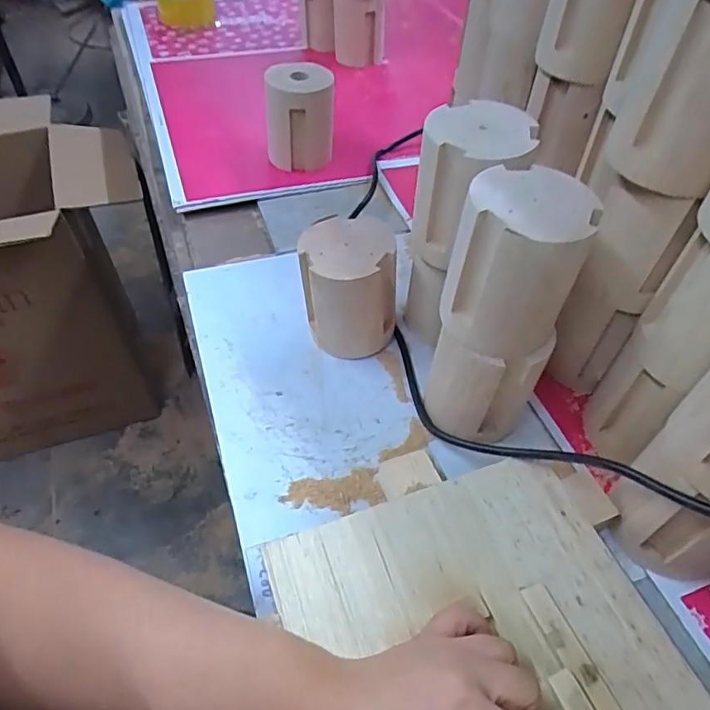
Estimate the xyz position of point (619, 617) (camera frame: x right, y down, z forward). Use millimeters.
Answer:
(159, 157, 333)

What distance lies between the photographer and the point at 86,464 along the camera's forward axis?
116.1cm

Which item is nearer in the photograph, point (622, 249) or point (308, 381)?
point (622, 249)

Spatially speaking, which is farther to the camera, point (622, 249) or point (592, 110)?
point (592, 110)

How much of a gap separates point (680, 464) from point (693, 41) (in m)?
0.231

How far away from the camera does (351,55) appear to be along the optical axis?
37.05 inches

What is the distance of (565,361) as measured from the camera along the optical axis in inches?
18.43

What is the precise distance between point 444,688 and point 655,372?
24.4 cm

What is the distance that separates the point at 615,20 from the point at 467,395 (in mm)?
297

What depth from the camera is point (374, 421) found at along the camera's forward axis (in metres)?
0.452

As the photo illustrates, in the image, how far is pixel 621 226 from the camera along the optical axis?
0.379m

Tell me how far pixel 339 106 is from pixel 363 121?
64 mm

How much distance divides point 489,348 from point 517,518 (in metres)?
0.116

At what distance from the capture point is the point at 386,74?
90.2 cm

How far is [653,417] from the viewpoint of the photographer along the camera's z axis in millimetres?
390

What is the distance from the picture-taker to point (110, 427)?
3.937 feet

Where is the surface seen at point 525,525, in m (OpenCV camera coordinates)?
(0.114, 0.114, 0.368)

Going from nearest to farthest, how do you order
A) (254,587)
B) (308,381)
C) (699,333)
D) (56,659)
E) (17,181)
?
(56,659), (699,333), (254,587), (308,381), (17,181)

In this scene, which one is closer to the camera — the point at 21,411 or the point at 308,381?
the point at 308,381

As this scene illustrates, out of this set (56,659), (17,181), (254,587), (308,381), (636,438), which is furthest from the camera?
(17,181)

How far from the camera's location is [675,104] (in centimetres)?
31.0

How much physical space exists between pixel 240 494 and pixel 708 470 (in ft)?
0.976

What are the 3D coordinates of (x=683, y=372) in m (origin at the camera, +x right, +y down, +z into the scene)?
(0.209, 0.011, 0.351)
